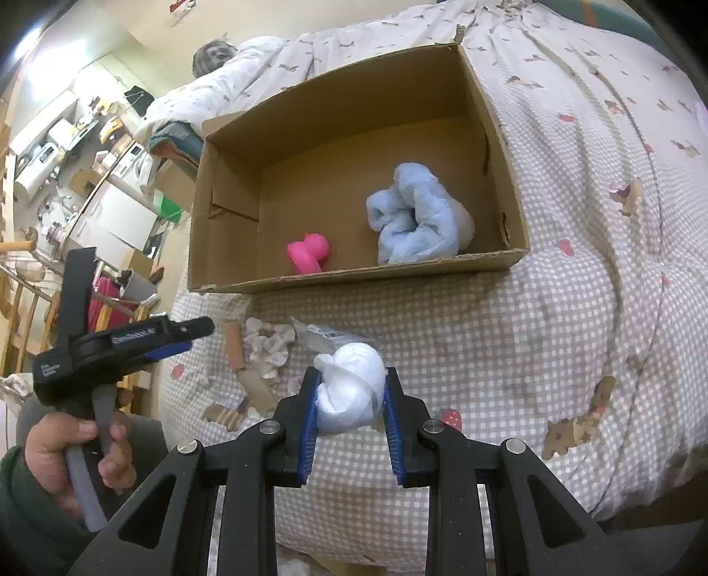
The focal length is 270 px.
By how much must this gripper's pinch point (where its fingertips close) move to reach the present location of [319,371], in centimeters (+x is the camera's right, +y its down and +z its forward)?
(-1.4, -1.0, -2.0)

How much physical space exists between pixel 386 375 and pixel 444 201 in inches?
5.81

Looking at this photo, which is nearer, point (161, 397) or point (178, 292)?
point (161, 397)

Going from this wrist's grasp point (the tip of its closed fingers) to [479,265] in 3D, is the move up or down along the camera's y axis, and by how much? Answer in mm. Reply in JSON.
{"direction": "up", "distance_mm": 65}

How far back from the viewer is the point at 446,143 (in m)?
0.232

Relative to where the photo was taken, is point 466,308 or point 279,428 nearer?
point 279,428

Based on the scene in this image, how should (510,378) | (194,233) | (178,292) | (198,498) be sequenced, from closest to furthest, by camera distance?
(198,498)
(510,378)
(194,233)
(178,292)

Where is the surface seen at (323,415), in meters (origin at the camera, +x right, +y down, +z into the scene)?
(-0.010, 0.039, 0.094)

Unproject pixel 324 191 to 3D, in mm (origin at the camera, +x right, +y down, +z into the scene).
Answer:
(-32, -132, 289)

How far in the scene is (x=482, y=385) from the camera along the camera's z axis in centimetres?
17.1

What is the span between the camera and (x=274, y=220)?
0.318 meters

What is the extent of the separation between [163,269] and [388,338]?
6.704 ft

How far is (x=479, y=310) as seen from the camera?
185mm

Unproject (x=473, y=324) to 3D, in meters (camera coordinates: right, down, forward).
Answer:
(0.089, 0.012, 0.185)

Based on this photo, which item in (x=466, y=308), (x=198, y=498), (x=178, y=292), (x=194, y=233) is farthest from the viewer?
(x=178, y=292)

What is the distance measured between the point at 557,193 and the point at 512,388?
19.7 cm

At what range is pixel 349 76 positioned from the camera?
0.585 ft

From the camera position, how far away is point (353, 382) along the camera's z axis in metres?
0.100

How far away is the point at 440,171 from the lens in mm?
235

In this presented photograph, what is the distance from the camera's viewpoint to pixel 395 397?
94 mm

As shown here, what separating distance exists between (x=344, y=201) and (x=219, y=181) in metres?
0.149

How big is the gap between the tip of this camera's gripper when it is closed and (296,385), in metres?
0.121

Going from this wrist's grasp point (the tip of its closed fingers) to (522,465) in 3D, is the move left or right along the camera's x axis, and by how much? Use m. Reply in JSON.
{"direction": "right", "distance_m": 0.044}

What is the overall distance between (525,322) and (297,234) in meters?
0.249

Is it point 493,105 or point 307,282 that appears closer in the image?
point 307,282

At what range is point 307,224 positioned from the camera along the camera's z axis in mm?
296

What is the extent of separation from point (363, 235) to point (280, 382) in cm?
16.4
